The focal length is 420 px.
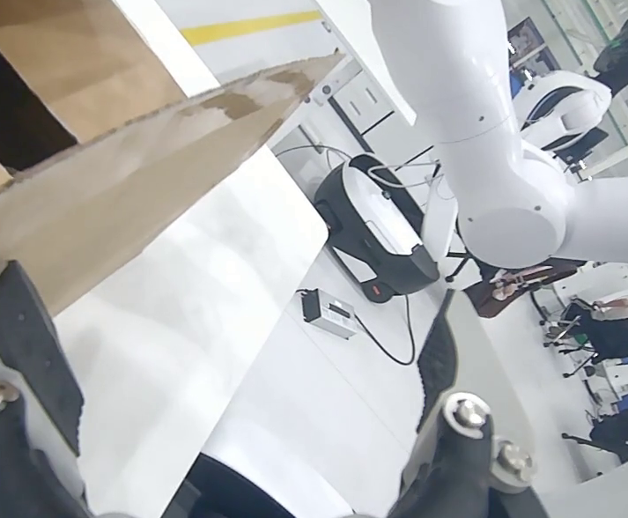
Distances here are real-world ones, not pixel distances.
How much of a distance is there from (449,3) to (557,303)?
5.868 metres

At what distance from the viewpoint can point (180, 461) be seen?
363 millimetres

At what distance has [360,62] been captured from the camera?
1521 millimetres

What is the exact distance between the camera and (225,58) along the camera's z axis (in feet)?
7.391

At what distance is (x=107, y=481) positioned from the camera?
30.3cm

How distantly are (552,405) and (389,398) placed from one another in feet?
9.877

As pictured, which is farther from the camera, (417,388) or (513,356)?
(513,356)

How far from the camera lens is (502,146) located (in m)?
0.441

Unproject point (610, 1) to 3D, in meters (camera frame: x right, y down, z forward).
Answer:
(3.434, -2.989, 5.297)

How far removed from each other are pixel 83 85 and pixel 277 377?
1293 mm

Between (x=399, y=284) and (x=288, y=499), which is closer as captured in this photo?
(x=288, y=499)

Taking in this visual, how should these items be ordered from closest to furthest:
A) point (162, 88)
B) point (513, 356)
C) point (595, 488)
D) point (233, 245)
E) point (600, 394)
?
1. point (162, 88)
2. point (595, 488)
3. point (233, 245)
4. point (513, 356)
5. point (600, 394)

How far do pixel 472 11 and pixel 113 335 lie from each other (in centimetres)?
42.3

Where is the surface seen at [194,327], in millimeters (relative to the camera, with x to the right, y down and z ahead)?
(-129, 74, 444)

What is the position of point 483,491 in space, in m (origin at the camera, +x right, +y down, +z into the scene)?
(0.029, 0.040, 0.075)

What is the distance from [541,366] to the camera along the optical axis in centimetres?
450.1

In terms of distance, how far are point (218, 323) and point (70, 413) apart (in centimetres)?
39.0

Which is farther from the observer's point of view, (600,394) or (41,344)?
(600,394)

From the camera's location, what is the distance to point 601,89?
1703 mm

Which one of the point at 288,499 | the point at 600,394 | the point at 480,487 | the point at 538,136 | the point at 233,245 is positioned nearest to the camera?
the point at 480,487

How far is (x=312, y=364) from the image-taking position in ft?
5.306

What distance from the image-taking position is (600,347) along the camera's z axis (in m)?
4.958

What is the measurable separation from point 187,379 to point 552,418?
449.2 cm
